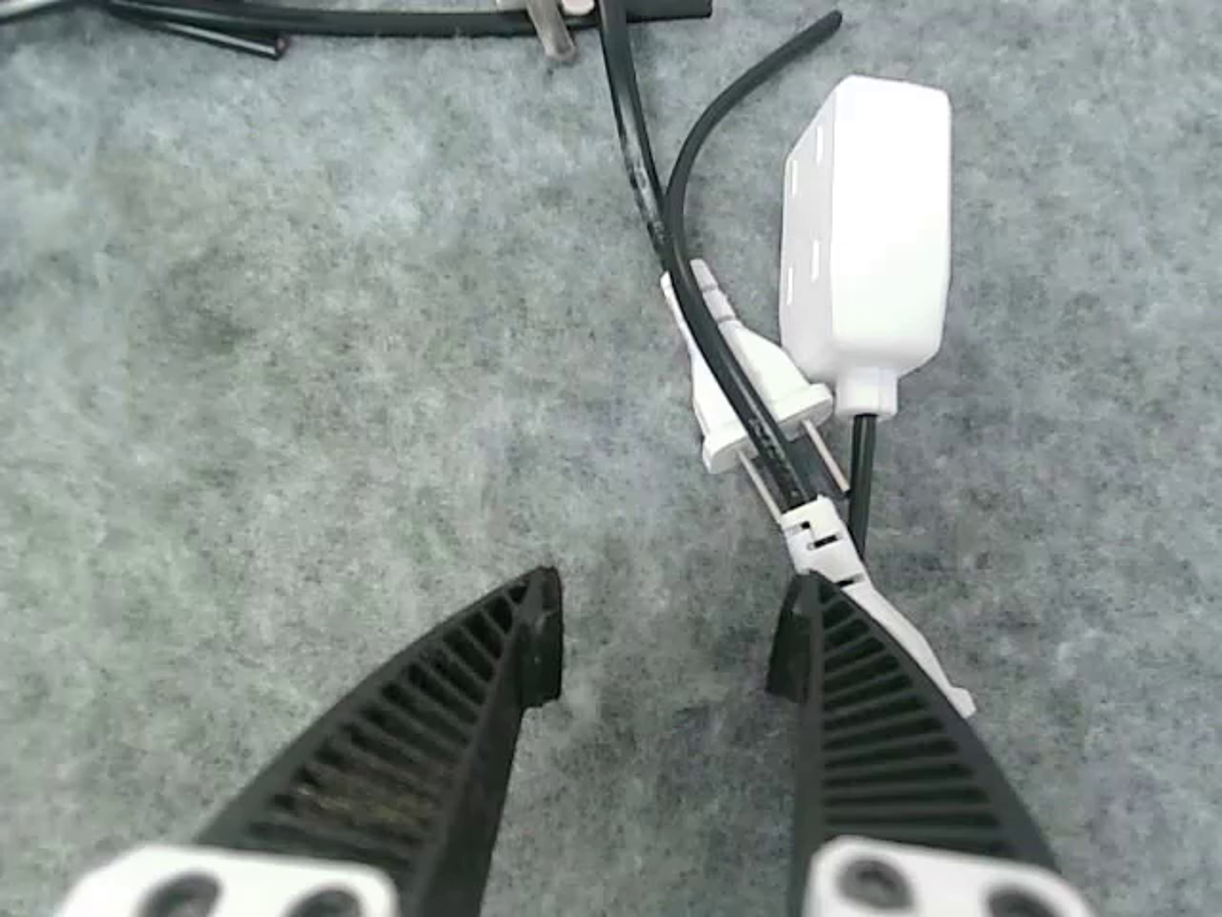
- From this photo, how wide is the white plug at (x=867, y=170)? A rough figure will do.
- 0.03 m
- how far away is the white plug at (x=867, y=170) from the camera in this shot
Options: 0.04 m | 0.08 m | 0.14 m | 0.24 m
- 0.14 m
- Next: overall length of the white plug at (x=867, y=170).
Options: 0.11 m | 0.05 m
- 0.05 m
